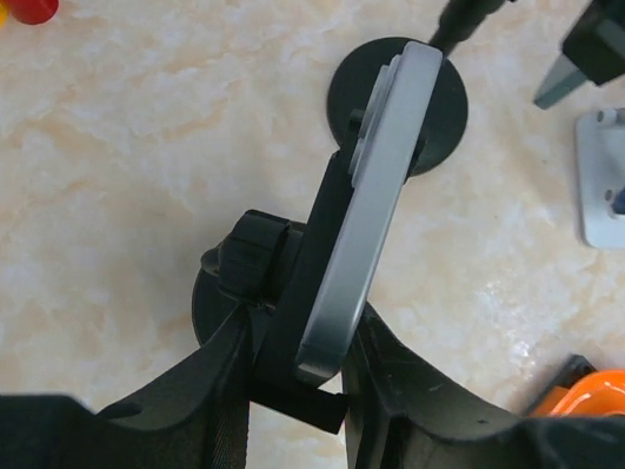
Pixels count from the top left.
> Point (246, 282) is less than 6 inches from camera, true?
Yes.
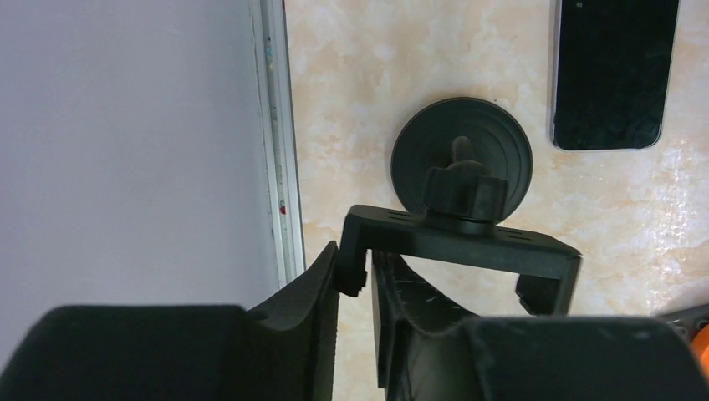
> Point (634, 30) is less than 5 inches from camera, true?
No.
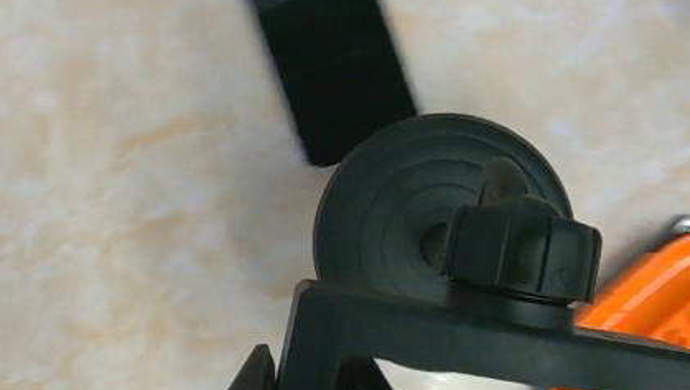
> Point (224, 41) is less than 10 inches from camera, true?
No.
